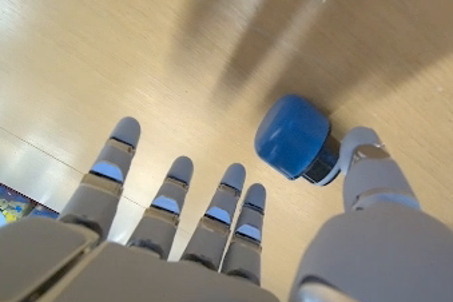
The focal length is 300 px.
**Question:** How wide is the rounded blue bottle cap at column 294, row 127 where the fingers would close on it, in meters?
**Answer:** Probably around 0.039 m.

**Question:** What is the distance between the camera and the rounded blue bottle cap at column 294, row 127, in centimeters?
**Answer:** 18.2 cm, roughly.

